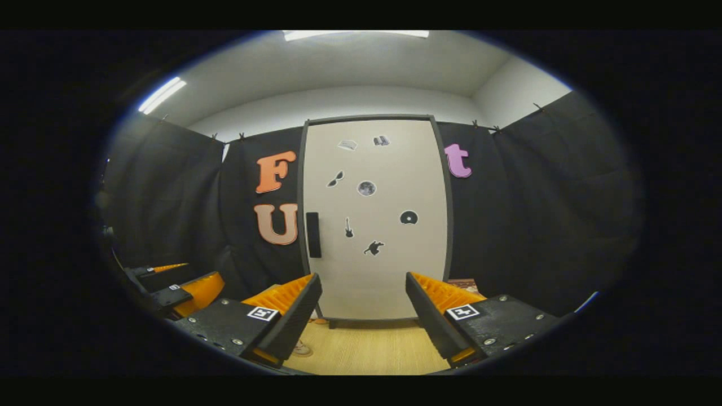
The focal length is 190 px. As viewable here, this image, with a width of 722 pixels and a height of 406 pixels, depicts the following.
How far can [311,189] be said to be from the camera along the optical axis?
481 mm

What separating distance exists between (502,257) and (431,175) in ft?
3.779

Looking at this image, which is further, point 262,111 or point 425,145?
point 262,111

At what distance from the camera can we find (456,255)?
1.131 m

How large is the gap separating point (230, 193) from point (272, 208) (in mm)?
475

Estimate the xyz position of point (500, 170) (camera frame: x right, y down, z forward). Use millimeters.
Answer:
(1064, -326, 1046)

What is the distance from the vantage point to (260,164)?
1.172 metres

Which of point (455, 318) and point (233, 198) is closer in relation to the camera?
point (455, 318)

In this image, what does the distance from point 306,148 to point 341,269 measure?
41.2cm

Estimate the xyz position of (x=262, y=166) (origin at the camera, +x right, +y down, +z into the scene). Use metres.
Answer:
(-0.748, -0.348, 1.168)

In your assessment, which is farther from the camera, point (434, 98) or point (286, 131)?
point (434, 98)

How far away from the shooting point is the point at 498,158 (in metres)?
1.054

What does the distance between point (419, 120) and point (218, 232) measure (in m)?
1.558

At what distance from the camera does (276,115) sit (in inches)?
58.10

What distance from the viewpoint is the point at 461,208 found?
3.729 feet

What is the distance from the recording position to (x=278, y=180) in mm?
1140

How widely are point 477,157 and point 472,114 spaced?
42.43 inches

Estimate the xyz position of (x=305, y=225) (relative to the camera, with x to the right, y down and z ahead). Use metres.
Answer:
(-0.156, 0.056, 0.473)

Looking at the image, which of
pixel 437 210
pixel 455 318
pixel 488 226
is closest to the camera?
pixel 455 318

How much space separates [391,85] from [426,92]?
43.9 centimetres

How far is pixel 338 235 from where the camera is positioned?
1.505 ft

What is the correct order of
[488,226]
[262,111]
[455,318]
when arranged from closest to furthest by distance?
[455,318] < [488,226] < [262,111]

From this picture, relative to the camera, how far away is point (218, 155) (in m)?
1.147
